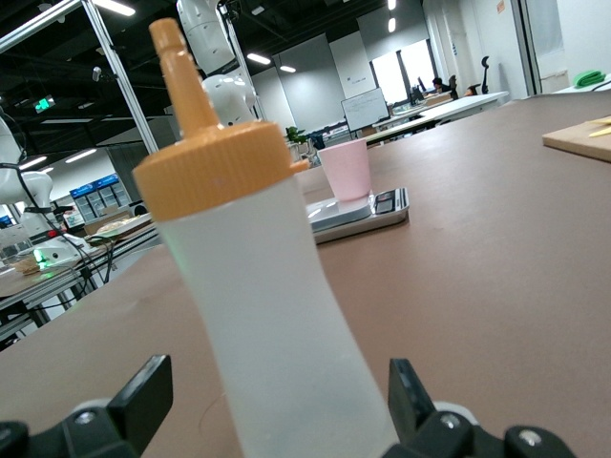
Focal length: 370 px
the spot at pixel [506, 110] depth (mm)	1355
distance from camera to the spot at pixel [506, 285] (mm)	270
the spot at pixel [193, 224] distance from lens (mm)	108
